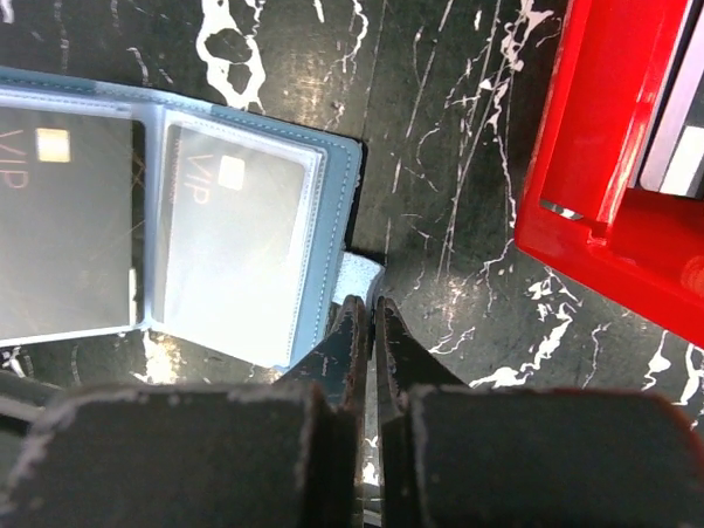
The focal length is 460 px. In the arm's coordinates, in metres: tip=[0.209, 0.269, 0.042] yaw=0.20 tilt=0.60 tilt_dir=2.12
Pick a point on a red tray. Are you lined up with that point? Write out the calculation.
Red tray: at (646, 247)
Spot straight below the gripper: (392, 276)
Gap right in the picture ≈ 0.073 m
Gap up in the picture ≈ 0.029 m
Picture right, in the arm's axes = (cos(yaw), sin(yaw)) = (cos(0.20), sin(0.20)) = (0.980, 0.199)
Picture up, in the arm's axes = (-sin(yaw), cos(yaw)) = (-0.199, 0.980)
Move = gap right · picture right + gap up · picture up = 0.073 · (0.980, 0.199) + 0.029 · (-0.199, 0.980) = (0.066, 0.043) m
Goal = tip + move = (0.209, 0.269) + (0.066, 0.043) = (0.275, 0.312) m
Distance to move = √(0.066² + 0.043²) = 0.079 m
Lined up (within 0.02 m)? 0.079 ≥ 0.02, so no
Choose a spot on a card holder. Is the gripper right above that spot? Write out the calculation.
Card holder: at (199, 212)
Spot straight below the gripper: (392, 276)
Gap right in the picture ≈ -0.073 m
Gap up in the picture ≈ 0.026 m
Picture right, in the arm's axes = (cos(yaw), sin(yaw)) = (cos(0.20), sin(0.20)) = (0.980, 0.199)
Picture up, in the arm's axes = (-sin(yaw), cos(yaw)) = (-0.199, 0.980)
Move = gap right · picture right + gap up · picture up = -0.073 · (0.980, 0.199) + 0.026 · (-0.199, 0.980) = (-0.077, 0.011) m
Goal = tip + move = (0.209, 0.269) + (-0.077, 0.011) = (0.132, 0.280) m
Distance to move = √((-0.077)² + 0.011²) = 0.078 m
Lined up (within 0.02 m)? 0.078 ≥ 0.02, so no
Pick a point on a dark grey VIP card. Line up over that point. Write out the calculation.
Dark grey VIP card: at (71, 168)
Spot straight below the gripper: (392, 276)
Gap right in the picture ≈ -0.104 m
Gap up in the picture ≈ 0.045 m
Picture right, in the arm's axes = (cos(yaw), sin(yaw)) = (cos(0.20), sin(0.20)) = (0.980, 0.199)
Picture up, in the arm's axes = (-sin(yaw), cos(yaw)) = (-0.199, 0.980)
Move = gap right · picture right + gap up · picture up = -0.104 · (0.980, 0.199) + 0.045 · (-0.199, 0.980) = (-0.111, 0.023) m
Goal = tip + move = (0.209, 0.269) + (-0.111, 0.023) = (0.098, 0.292) m
Distance to move = √((-0.111)² + 0.023²) = 0.113 m
Lined up to begin with (within 0.02 m)? 0.113 ≥ 0.02, so no
